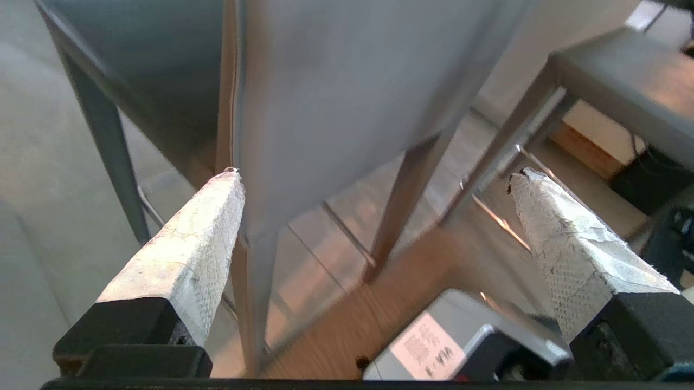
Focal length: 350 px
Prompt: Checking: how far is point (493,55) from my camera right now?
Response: That's 16.1 inches.

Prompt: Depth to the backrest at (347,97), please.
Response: Its depth is about 10.0 inches.

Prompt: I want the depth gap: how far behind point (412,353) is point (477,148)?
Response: 31.6 inches more distance.

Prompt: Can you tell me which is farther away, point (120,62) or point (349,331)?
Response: Point (349,331) is further.

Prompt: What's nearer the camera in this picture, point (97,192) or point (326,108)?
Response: Point (326,108) is closer to the camera.

